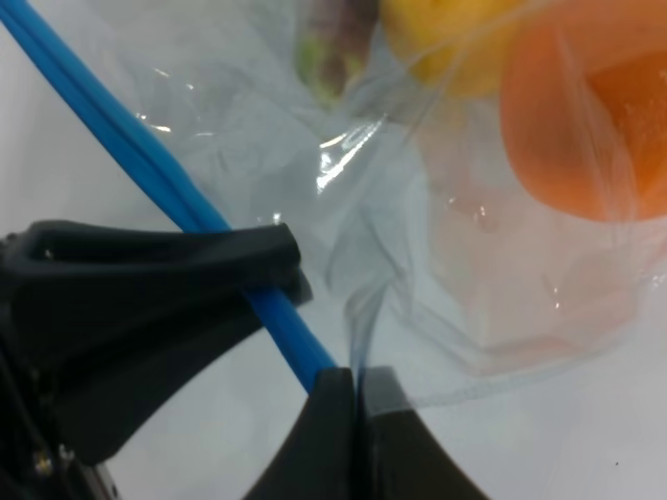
Q: Which sits further from the lens, the spot at pixel [417, 184] or the spot at pixel [633, 344]? Reply in plain English.
A: Comparing how far the spot at pixel [633, 344] and the spot at pixel [417, 184] are from the camera, the farther is the spot at pixel [417, 184].
Q: distance from camera to the spot at pixel [526, 421]? In cm, please. Reply in plain English.
A: Seen from the camera, the spot at pixel [526, 421] lies at a depth of 24.8 cm.
Q: Find the depth of the spot at pixel [461, 203]. In cm, please. Reply in plain English.
A: The depth of the spot at pixel [461, 203] is 26.5 cm.
Q: How far off is the spot at pixel [633, 344] from the spot at pixel [523, 327]? In cm, please. Reply in plain English.
A: The straight-line distance between the spot at pixel [523, 327] and the spot at pixel [633, 344] is 3.8 cm.
Q: Distance of the spot at pixel [514, 383] from camera < 10 cm? (yes/no)
A: no
Q: Estimate depth: the spot at pixel [523, 327]. In cm, please. Reply in plain English.
A: From the viewpoint of this photo, the spot at pixel [523, 327] is 24.4 cm away.
